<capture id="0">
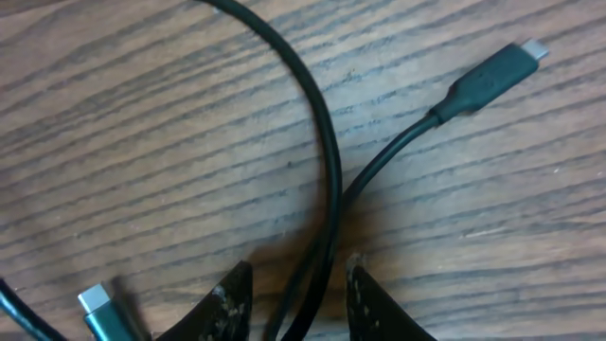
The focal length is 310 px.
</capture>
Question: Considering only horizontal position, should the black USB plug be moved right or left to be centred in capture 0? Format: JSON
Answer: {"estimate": "left"}

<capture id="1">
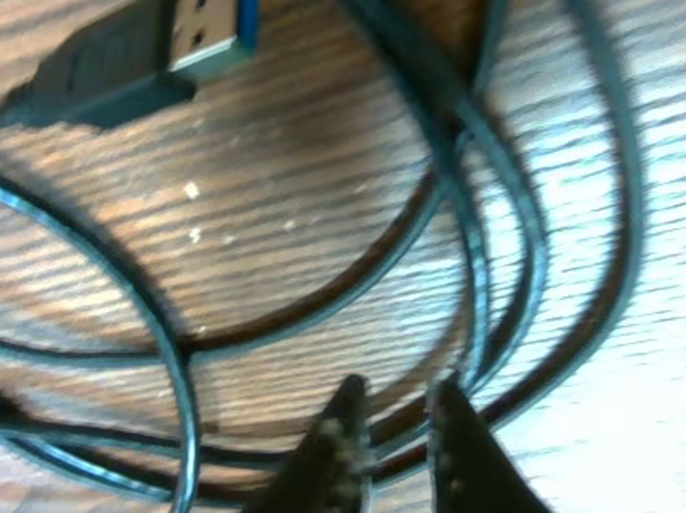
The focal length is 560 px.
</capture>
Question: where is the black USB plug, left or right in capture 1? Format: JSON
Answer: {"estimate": "left"}

